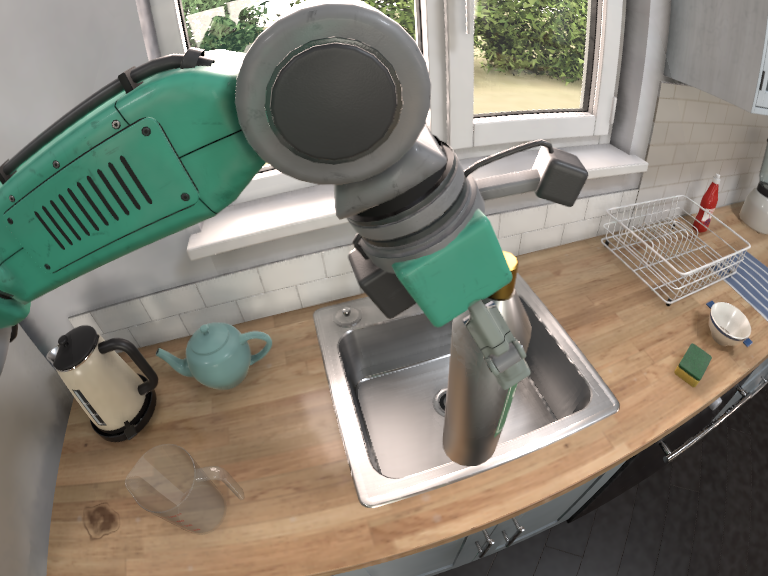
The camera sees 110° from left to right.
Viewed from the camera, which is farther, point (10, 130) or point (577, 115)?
point (577, 115)

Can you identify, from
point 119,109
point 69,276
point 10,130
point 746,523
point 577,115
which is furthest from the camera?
point 746,523

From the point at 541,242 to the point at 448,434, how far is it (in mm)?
836

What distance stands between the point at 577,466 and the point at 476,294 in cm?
58.5

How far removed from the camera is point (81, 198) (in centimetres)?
14.0

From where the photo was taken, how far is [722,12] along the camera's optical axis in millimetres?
541

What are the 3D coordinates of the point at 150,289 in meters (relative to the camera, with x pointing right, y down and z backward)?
(-0.541, 0.003, -0.818)

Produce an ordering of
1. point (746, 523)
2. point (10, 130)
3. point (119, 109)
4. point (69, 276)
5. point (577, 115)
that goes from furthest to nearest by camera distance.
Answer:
point (746, 523), point (577, 115), point (10, 130), point (69, 276), point (119, 109)

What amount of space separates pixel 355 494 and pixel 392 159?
61.4 cm

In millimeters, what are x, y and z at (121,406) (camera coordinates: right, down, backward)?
(-538, 243, -672)

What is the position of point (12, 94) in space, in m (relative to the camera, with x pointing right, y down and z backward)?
(-0.700, -0.365, -0.455)

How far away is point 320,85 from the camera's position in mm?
119

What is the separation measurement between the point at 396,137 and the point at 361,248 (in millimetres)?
81

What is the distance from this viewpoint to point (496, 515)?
1.839 feet

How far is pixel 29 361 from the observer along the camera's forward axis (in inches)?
27.86

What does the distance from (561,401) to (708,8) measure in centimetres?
105.5

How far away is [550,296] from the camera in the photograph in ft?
3.081

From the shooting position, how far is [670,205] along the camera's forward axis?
1.139 metres

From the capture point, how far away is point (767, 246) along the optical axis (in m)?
1.029

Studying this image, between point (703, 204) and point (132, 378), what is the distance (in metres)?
1.738

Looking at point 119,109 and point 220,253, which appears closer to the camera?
point 119,109

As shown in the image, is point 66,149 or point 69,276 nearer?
point 66,149

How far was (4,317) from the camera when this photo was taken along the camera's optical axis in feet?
0.569
